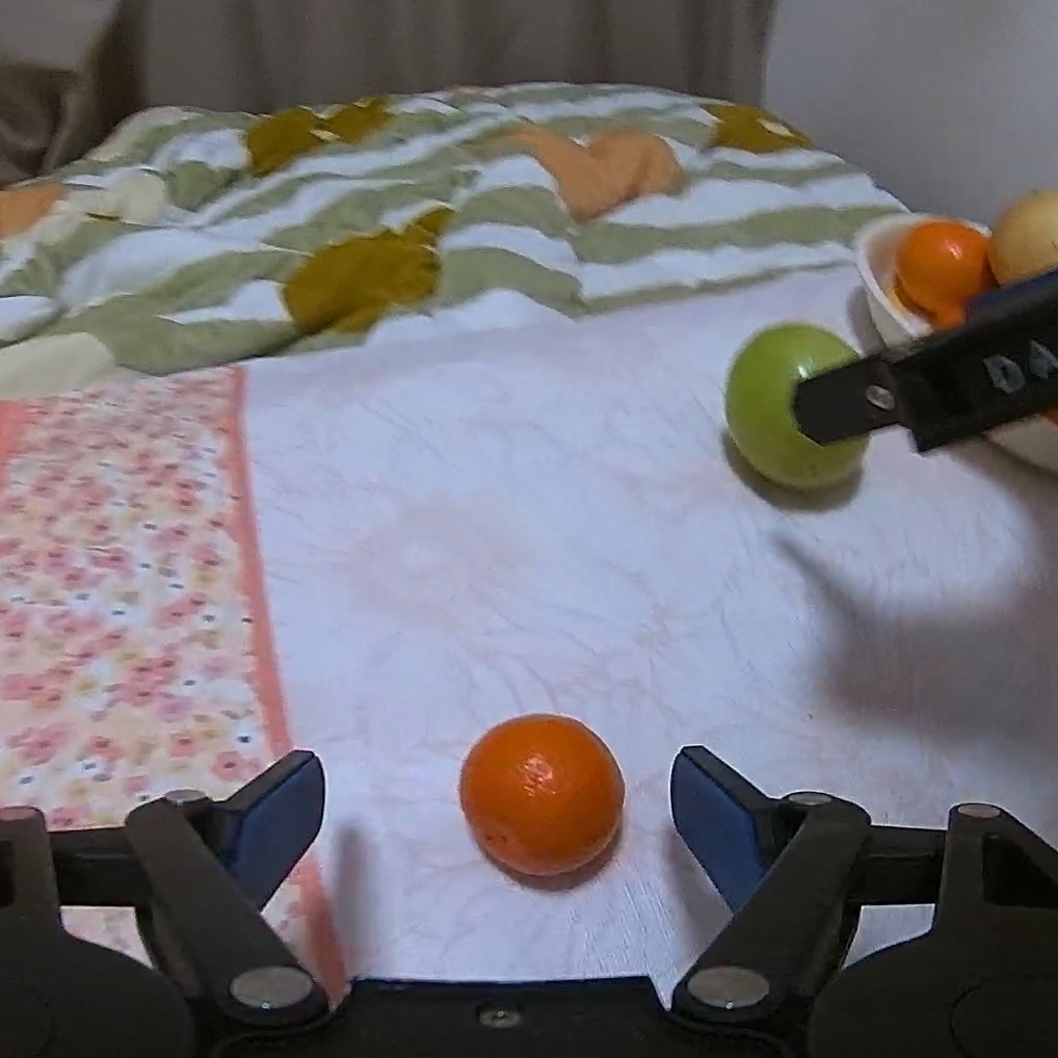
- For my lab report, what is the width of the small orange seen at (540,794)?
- 1.4 in
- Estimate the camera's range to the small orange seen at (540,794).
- 6.2 in
